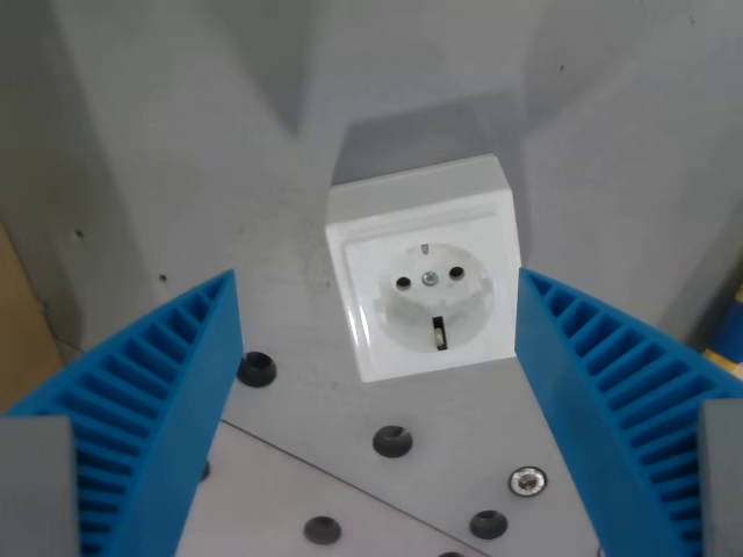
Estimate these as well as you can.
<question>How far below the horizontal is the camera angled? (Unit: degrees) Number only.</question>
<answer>66</answer>
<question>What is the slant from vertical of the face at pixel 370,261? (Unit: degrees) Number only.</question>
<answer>88</answer>
